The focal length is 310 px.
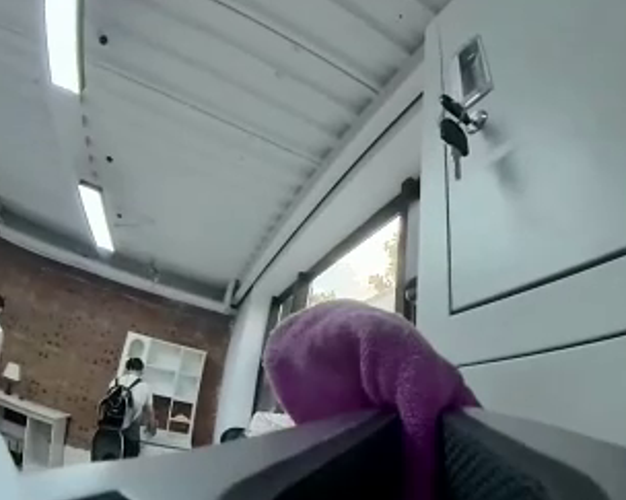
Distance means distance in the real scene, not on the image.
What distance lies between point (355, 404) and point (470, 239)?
0.12m

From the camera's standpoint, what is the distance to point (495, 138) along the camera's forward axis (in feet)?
0.57

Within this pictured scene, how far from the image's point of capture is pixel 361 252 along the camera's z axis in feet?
7.20

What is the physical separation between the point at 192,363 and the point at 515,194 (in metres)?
4.41

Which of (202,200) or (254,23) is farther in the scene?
(202,200)

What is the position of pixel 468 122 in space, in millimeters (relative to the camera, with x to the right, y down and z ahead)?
(102, -91, 187)

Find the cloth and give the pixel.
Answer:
[363,369]

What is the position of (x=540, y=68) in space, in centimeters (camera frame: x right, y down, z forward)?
(14.0, -12.4, 14.9)

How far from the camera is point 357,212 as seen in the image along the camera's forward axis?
2091mm

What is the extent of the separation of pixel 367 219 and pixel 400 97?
3.016 ft

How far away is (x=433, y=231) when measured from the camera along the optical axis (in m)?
0.20

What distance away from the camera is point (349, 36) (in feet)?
4.49

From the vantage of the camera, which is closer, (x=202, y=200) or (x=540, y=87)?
(x=540, y=87)

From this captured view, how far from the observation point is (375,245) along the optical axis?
201.8 centimetres

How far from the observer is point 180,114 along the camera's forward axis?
2.03 m

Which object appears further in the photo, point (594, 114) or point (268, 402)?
point (268, 402)

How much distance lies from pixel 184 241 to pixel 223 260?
494 millimetres

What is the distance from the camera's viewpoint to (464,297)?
15.7cm
